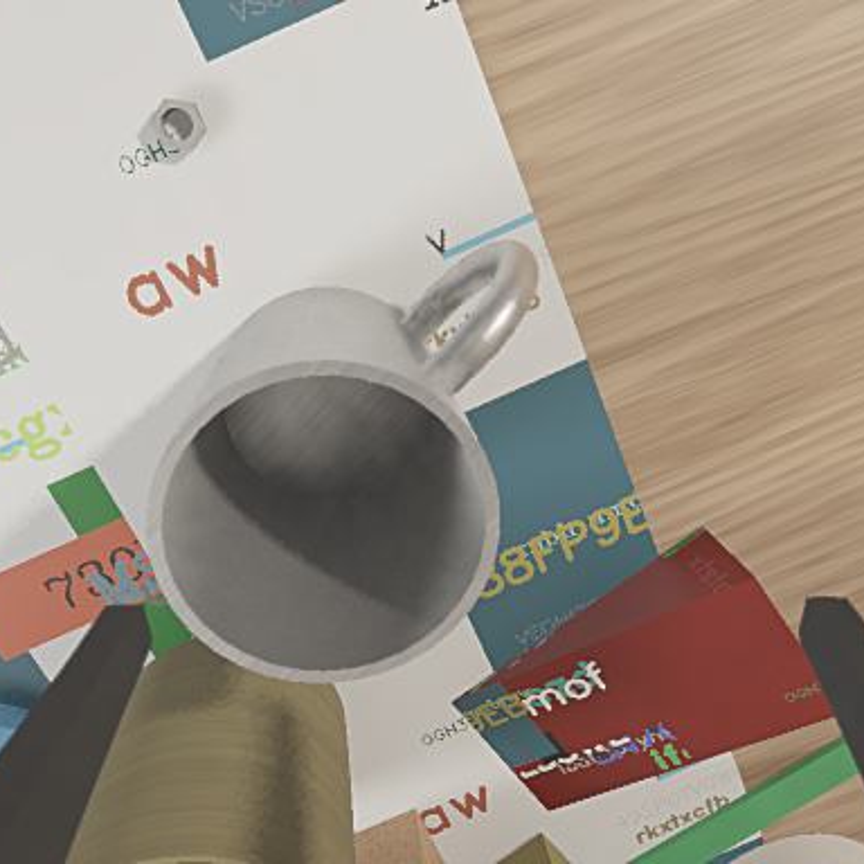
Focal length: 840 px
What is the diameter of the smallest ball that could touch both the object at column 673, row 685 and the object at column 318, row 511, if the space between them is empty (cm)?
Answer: 8.2 centimetres
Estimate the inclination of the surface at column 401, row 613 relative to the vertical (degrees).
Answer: 0°
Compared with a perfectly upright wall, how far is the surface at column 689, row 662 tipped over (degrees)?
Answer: 71°
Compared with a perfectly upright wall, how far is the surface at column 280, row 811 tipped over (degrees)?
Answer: 0°
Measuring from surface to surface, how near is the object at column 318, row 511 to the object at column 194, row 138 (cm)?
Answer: 4.7 centimetres
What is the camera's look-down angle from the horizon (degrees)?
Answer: 71°
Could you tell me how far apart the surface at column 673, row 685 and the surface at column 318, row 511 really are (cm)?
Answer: 13.6 centimetres
